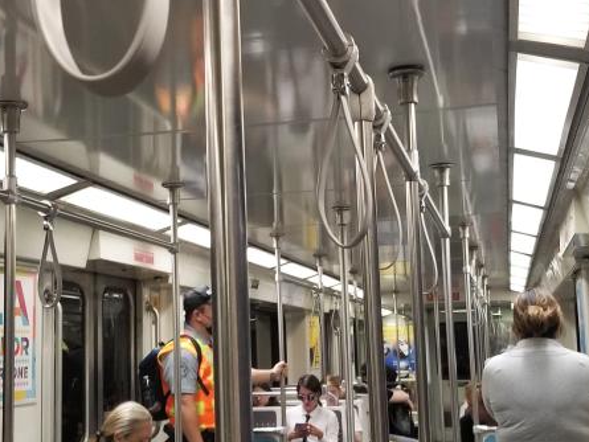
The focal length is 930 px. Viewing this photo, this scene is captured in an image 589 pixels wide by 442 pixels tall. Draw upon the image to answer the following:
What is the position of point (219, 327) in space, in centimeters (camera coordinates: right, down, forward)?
(-7, 10, 91)

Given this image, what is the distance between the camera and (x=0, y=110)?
12.3 ft

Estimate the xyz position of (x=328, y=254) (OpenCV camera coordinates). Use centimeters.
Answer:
(36, 36, 981)

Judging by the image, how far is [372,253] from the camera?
1.83m

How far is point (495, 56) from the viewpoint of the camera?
333 cm

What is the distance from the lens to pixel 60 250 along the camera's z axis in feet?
19.0

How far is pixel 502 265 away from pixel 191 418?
26.7ft

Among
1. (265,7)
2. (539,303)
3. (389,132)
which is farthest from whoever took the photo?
(539,303)

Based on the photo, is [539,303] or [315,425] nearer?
[539,303]

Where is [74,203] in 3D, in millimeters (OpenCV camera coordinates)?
(-1372, -111, 5777)

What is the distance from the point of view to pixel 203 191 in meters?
5.88

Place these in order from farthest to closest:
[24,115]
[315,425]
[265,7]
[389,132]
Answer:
[315,425] → [24,115] → [265,7] → [389,132]

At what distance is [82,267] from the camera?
612 centimetres

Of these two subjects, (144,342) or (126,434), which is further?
(144,342)

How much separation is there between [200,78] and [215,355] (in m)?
2.64

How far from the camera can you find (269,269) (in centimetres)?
1002

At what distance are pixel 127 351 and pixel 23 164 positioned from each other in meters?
2.61

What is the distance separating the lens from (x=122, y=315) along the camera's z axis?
23.2 feet

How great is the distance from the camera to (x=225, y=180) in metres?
0.92

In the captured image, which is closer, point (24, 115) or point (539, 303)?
point (539, 303)

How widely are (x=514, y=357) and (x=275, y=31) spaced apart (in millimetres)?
1416

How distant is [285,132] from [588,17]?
1.81m

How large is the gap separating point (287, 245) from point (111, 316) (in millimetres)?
2776
